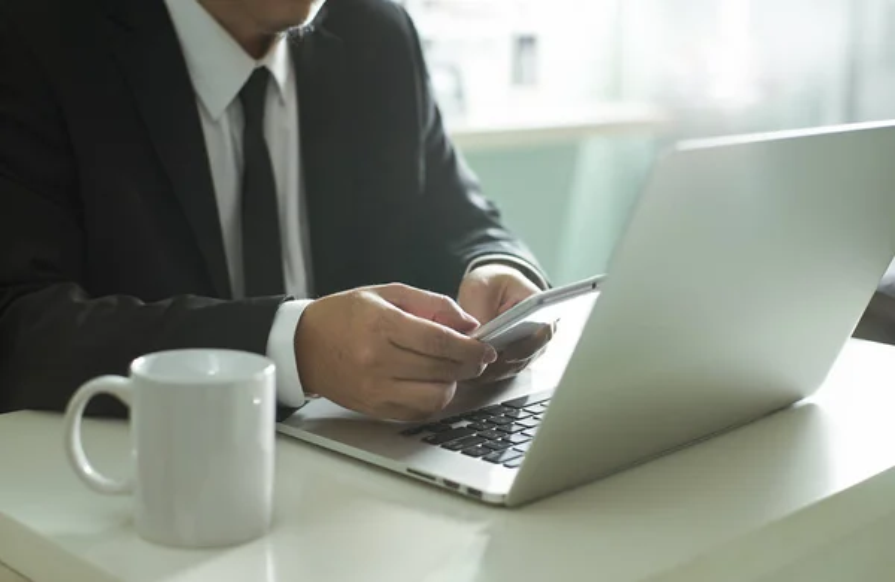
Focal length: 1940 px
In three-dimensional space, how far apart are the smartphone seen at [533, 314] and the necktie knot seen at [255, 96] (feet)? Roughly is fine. 2 ft
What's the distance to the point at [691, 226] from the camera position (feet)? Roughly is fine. 4 ft
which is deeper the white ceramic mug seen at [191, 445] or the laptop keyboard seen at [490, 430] the laptop keyboard
